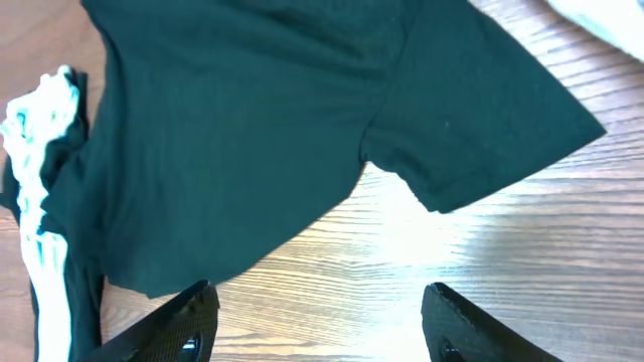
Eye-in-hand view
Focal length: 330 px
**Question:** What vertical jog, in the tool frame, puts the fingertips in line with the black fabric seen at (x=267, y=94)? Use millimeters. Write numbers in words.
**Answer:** Five millimetres up.

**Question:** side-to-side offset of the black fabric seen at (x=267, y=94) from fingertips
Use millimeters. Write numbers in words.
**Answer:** Sixty-two millimetres to the left.

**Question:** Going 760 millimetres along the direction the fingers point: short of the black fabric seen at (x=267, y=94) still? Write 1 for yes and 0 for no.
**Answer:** 0

